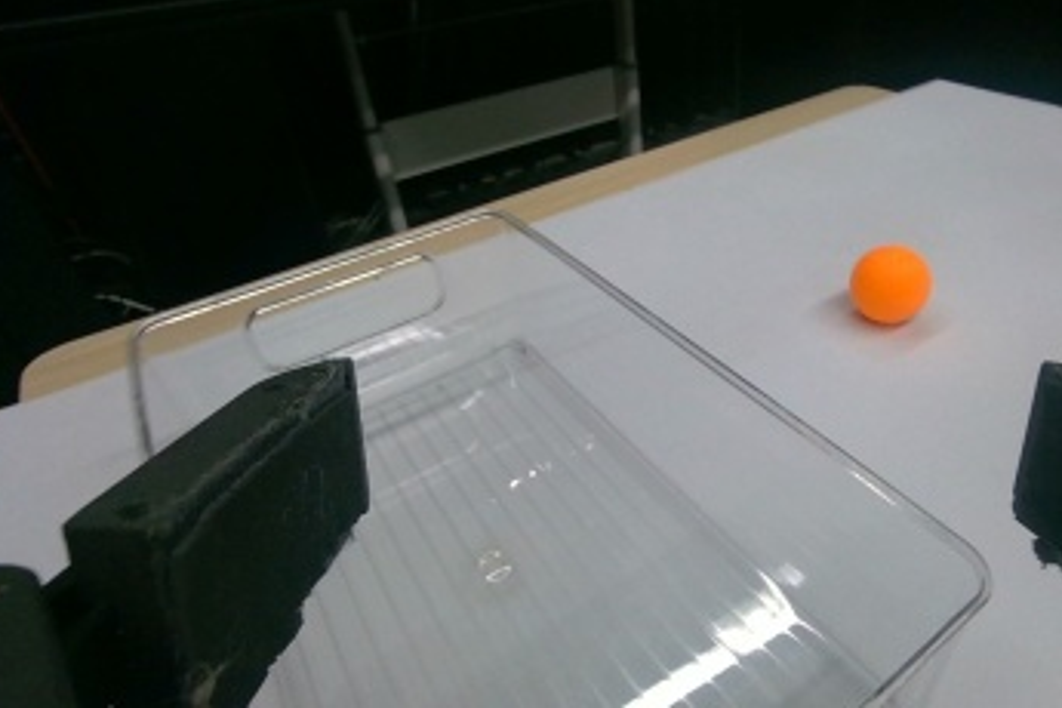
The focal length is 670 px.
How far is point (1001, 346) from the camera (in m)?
0.339
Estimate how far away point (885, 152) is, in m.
0.554
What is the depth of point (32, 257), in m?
0.956
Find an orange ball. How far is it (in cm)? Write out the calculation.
Position in the image: (891, 272)
Edges: (858, 268), (924, 301)
Size in pixels = √((924 - 858)² + (301 - 268)²) = 74 px
True size ≈ 3.7 cm
Distance = focal length × true size / size in pixels = 670 × 3.7 / 74 = 33.5 cm
